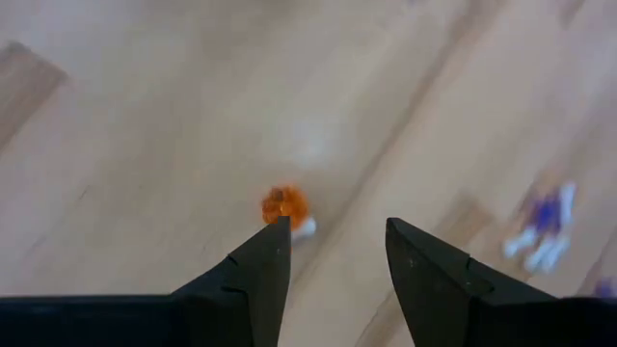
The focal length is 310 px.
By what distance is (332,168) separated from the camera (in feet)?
0.55

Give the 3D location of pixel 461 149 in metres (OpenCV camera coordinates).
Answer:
(0.091, -0.016, 0.188)

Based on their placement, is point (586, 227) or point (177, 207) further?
point (586, 227)

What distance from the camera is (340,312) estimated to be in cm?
17.8

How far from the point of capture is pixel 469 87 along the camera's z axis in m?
0.19

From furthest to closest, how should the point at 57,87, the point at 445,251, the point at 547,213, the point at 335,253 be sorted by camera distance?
the point at 547,213
the point at 335,253
the point at 57,87
the point at 445,251

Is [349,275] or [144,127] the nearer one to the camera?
[144,127]

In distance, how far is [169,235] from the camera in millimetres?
151

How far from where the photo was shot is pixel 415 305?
82mm

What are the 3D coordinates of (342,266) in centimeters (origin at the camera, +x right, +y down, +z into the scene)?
(1.8, 5.0, 17.6)

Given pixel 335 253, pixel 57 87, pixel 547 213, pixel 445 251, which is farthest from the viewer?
pixel 547 213

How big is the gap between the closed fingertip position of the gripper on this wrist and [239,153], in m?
0.07

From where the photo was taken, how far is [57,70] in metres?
0.13

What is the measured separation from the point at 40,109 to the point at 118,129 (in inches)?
1.22

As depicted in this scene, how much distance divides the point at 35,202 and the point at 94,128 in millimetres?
41

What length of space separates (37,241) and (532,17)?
295mm

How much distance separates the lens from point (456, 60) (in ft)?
0.60

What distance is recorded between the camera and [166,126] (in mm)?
146

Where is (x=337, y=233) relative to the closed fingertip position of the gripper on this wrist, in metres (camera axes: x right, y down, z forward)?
(0.005, 0.012, 0.063)

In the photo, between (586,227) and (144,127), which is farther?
(586,227)

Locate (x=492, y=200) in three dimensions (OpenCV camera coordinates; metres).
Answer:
(0.115, 0.015, 0.198)

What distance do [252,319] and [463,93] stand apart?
0.588 ft

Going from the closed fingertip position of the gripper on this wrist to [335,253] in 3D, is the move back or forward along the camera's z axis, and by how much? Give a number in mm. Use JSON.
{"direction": "forward", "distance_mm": 64}

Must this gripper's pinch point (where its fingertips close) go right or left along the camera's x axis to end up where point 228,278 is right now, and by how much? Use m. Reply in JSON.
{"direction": "left", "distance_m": 0.027}

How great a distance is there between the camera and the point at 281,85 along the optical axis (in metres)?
0.16

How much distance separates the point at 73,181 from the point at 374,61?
158 millimetres

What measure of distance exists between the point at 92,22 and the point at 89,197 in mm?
77
